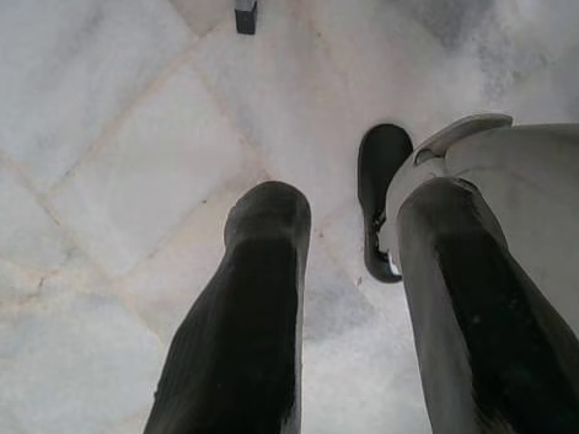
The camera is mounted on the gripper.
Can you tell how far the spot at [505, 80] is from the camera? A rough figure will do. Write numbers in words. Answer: fifty-five centimetres
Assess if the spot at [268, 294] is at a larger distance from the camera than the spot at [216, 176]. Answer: nope
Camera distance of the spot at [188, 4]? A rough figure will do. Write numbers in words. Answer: fifty-six centimetres
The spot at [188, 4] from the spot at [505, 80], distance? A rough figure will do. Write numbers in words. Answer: thirty-eight centimetres
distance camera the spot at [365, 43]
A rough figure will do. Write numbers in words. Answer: fifty-six centimetres
